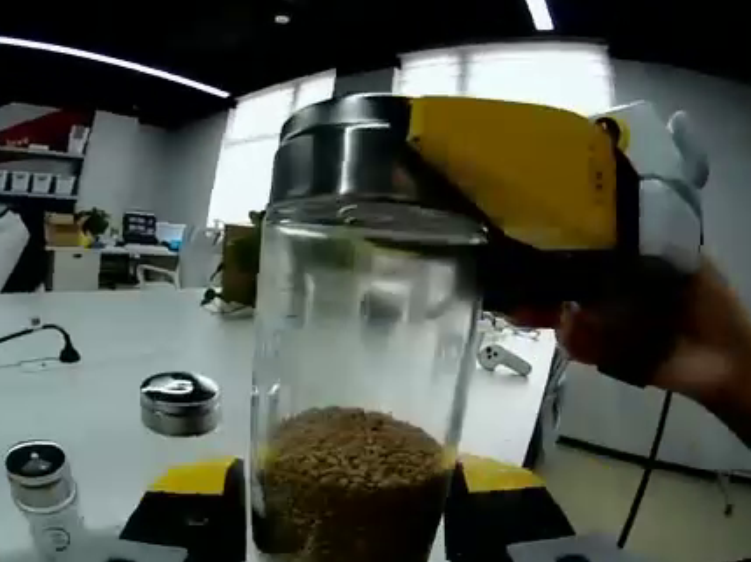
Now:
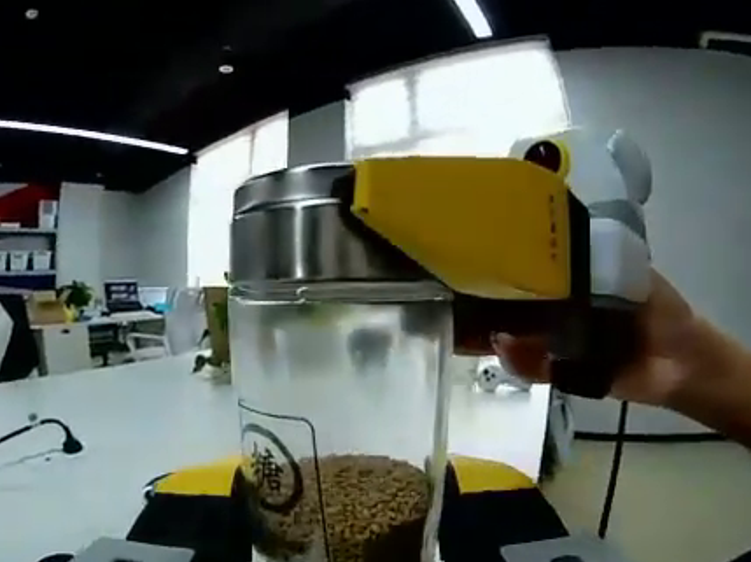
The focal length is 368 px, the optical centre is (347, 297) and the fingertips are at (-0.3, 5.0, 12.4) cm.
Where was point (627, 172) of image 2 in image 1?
[686, 153]
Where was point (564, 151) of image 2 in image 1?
[624, 128]
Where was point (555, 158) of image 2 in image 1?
[615, 133]
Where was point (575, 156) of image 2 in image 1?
[634, 133]
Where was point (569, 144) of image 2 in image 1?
[630, 121]
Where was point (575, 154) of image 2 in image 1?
[634, 131]
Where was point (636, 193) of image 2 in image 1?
[693, 175]
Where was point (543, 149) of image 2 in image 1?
[605, 124]
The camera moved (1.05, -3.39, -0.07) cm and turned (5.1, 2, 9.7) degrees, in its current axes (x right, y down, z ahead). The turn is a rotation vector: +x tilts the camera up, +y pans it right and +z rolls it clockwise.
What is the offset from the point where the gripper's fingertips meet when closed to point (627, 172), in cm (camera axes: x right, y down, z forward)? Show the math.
Same point in image 1: (686, 153)
Lens distortion: too large to triangulate
Depth ≈ 13.0 cm
Right of the camera ≈ 13.4 cm
Down from the camera ≈ -6.0 cm
From the fingertips = (right, down, depth) - fingertips = (13.4, -6.0, 13.0) - (-0.3, 5.0, 12.4) = (13.7, -11.0, 0.6) cm
Between the fingers? no
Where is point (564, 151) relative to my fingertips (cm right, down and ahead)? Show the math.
Same point in image 1: (624, 128)
Lens distortion: too large to triangulate
Depth ≈ 13.7 cm
Right of the camera ≈ 9.9 cm
Down from the camera ≈ -6.7 cm
From the fingertips = (right, down, depth) - fingertips = (9.9, -6.7, 13.7) - (-0.3, 5.0, 12.4) = (10.2, -11.7, 1.3) cm
Between the fingers? no
